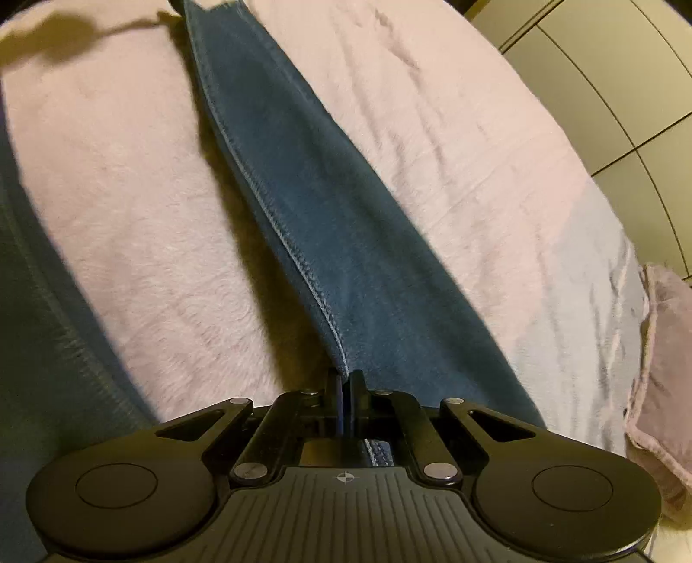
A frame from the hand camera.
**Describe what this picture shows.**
A black two-fingered gripper is pinching a piece of dark blue stitched fabric above a bed with a pale pink and grey cover, with a pink pillow off to the right.

**Work out how far the pink blanket seen at x=130, y=216 is from the camera's viewpoint. Reply in plain English.**
The camera's distance to the pink blanket seen at x=130, y=216 comes out to 0.187 m.

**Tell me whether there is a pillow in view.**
Yes, there is a pillow at the right edge.

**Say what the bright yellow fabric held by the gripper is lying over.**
The held fabric is dark blue, not yellow; it lies over a bed cover.

**Please report the distance between the lens and the spot at x=224, y=129. Reply in plain English.**
Measured from the camera, the spot at x=224, y=129 is 0.216 m away.

